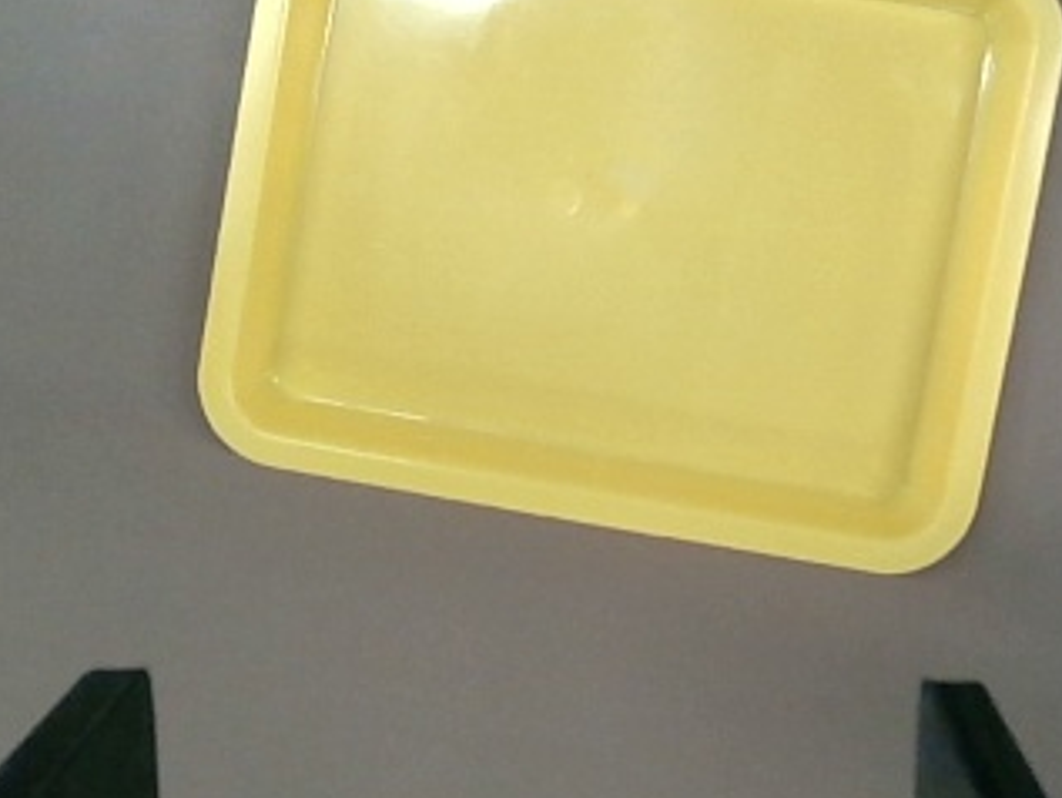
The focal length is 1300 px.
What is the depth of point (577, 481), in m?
0.56
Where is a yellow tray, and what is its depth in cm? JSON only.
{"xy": [631, 202], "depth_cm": 56.8}
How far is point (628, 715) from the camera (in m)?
0.58
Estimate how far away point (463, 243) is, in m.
0.57
